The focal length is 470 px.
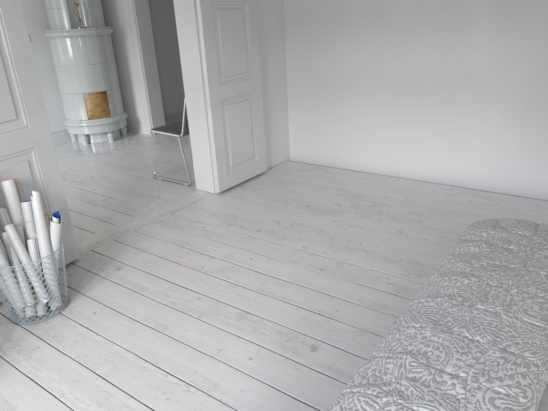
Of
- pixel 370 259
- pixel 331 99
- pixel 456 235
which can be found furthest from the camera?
pixel 331 99

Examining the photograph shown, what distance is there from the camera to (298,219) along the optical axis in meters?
3.43

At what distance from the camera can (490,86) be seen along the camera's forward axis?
11.6 ft

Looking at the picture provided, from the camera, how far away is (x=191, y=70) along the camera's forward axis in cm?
370

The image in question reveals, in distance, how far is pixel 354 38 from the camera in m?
4.02

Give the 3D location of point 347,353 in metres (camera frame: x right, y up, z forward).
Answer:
(0.32, -0.65, 2.07)

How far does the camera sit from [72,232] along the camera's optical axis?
2.92 m

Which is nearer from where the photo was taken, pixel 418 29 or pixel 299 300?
pixel 299 300

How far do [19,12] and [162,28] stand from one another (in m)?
4.82

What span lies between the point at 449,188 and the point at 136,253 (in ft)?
8.11

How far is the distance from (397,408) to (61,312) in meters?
2.01

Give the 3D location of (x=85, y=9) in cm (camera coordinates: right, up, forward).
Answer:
(-216, 223, 544)

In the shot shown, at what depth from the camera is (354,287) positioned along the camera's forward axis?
2.55m

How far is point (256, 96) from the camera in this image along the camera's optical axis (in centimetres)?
412

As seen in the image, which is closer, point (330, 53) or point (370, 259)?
point (370, 259)

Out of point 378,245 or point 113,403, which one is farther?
point 378,245

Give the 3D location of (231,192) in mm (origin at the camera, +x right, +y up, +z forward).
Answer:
(-356, 97, 4022)

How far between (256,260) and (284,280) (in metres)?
0.29

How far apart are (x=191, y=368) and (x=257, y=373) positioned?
11.3 inches

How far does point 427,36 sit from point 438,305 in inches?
114

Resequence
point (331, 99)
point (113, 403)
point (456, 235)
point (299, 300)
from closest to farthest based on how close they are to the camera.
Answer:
point (113, 403) < point (299, 300) < point (456, 235) < point (331, 99)

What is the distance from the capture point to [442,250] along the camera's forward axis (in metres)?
2.88

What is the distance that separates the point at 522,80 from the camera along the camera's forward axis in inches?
133
